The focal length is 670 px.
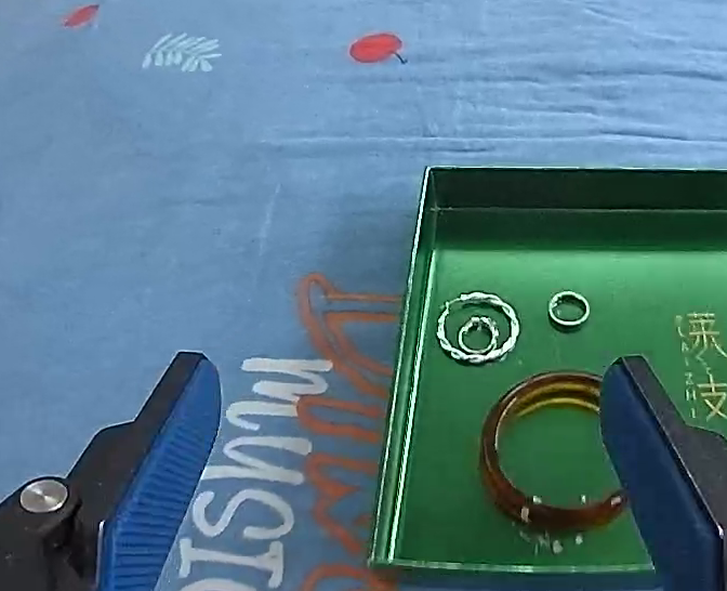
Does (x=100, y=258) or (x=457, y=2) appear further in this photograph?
(x=457, y=2)

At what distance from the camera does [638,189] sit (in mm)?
349

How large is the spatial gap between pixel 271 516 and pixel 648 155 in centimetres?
31.7

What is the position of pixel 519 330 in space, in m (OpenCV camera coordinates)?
(0.078, 0.019, 0.331)

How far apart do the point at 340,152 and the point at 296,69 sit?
119mm

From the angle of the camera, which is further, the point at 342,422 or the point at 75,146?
the point at 75,146

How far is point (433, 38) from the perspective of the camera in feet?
1.683

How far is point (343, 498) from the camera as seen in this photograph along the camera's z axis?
29.3cm

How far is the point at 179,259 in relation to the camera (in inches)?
15.82

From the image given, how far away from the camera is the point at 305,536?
284 millimetres

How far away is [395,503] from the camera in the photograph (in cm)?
28.0

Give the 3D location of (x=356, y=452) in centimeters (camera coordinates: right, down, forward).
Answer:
(-0.4, 7.4, 30.5)

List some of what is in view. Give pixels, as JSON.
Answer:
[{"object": "amber bangle", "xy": [553, 450]}]

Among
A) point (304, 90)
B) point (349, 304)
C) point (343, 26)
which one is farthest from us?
point (343, 26)

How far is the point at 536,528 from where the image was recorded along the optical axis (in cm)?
26.7

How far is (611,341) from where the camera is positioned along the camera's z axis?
317mm

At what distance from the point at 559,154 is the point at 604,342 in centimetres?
14.9

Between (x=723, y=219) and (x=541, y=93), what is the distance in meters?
0.168
